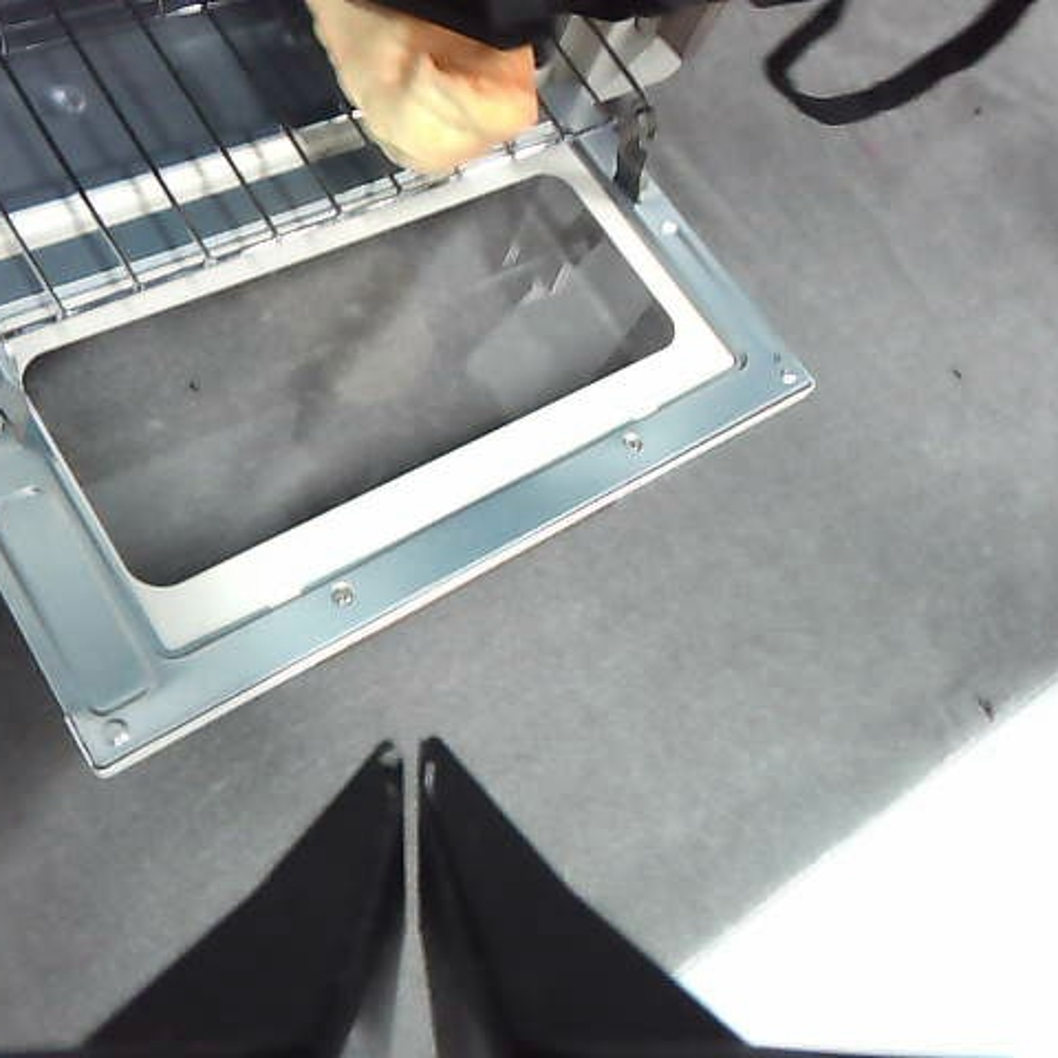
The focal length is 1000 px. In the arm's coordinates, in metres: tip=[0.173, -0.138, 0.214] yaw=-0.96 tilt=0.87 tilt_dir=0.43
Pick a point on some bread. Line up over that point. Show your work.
Bread: at (433, 87)
Spot straight below the gripper: (283, 919)
Offset right in the picture ≈ 0.020 m
Offset up in the picture ≈ 0.213 m
Picture right, in the arm's axes = (cos(yaw), sin(yaw)) = (cos(-0.96), sin(-0.96)) = (0.574, -0.819)
Picture up, in the arm's axes = (-sin(yaw), cos(yaw)) = (0.819, 0.574)
Move = offset right * picture right + offset up * picture up = 0.020 * (0.574, -0.819) + 0.213 * (0.819, 0.574) = (0.186, 0.106) m
New position = tip + move = (0.173, -0.138) + (0.186, 0.106) = (0.359, -0.032) m
Length of the move = sqrt(0.186^2 + 0.106^2) = 0.214 m
Lined up already (within 0.02 m)? 0.214 >= 0.02, so no
